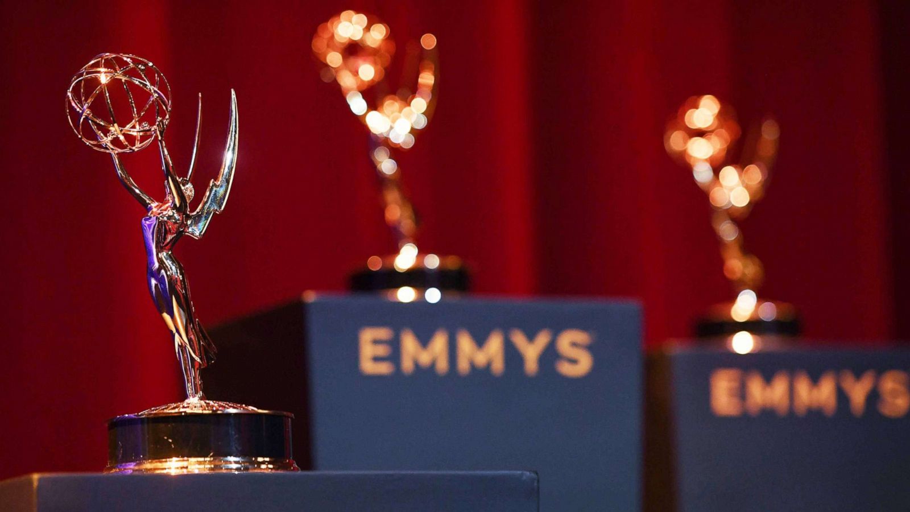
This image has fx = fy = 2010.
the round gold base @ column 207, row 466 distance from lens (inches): 70
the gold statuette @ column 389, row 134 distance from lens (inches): 123
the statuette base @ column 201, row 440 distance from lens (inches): 71
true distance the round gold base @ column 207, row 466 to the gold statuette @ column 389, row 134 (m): 1.38
